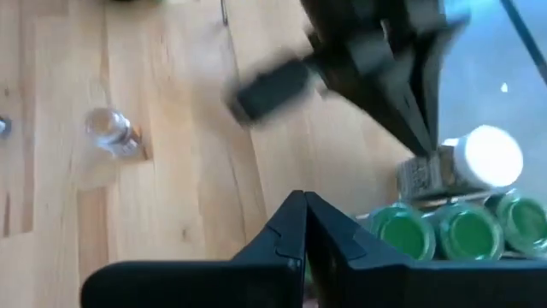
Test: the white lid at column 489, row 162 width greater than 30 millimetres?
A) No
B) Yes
B
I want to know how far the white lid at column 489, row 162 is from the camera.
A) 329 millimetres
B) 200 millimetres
B
